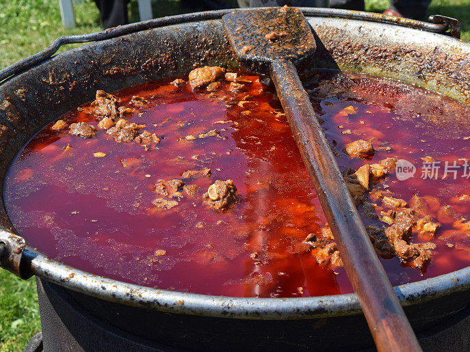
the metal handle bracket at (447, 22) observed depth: 49.4 inches
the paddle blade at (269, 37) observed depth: 49.0 inches
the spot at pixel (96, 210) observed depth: 39.0 inches
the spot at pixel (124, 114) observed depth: 47.1 inches
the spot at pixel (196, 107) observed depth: 48.1 inches
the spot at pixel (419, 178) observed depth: 41.6 inches
